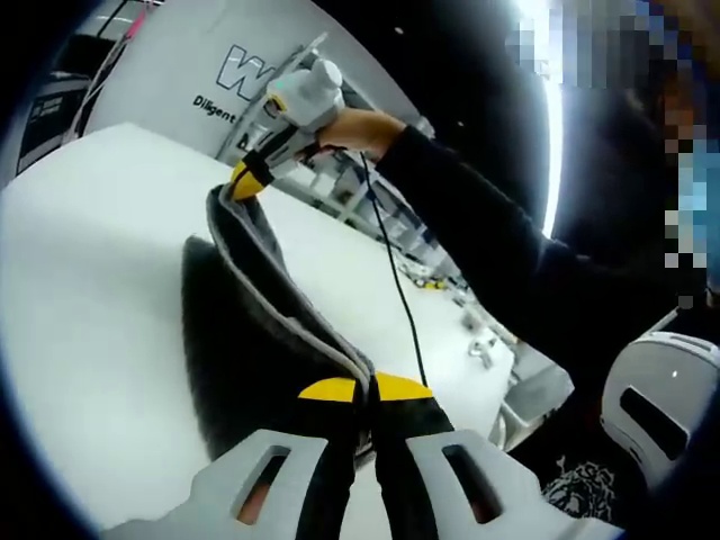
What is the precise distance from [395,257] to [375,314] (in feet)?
3.27

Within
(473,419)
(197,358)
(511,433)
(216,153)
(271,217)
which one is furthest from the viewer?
(216,153)

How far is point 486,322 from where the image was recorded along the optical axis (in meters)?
1.08

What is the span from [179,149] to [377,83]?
280.0 cm

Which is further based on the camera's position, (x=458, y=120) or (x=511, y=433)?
(x=458, y=120)

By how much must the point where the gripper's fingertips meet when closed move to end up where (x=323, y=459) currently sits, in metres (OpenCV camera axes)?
(-0.009, 0.002, -0.074)

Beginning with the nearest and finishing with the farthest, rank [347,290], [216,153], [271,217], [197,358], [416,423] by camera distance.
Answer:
[416,423], [197,358], [347,290], [271,217], [216,153]

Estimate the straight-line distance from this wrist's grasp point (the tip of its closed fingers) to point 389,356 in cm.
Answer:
30.9

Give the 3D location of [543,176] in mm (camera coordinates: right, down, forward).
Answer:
(2514, -1308, 2460)

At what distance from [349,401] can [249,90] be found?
2.77 metres

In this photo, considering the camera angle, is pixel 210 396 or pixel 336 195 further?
pixel 336 195

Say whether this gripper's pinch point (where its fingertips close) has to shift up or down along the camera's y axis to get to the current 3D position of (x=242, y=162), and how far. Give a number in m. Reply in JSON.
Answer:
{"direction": "up", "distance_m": 0.189}

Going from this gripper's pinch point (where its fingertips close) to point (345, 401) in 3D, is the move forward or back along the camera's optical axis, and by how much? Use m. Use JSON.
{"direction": "back", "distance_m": 0.044}

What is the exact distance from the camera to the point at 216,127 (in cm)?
178.5

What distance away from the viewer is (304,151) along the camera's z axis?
0.26 meters

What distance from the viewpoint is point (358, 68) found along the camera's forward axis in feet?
7.02

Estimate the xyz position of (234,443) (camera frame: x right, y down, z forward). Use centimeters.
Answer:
(-9.6, 13.0, 12.3)

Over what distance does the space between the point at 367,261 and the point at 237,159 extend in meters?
1.83

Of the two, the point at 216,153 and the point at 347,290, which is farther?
the point at 216,153

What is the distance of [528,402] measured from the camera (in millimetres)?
848

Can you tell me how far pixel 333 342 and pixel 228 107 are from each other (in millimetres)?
2700

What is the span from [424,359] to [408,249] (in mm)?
3518

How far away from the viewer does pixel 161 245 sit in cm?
23.3

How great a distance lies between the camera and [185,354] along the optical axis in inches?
6.18

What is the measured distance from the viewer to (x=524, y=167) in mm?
2641

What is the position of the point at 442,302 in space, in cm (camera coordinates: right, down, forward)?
(43.7, 18.1, 127.9)

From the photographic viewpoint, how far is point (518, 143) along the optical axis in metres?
2.30
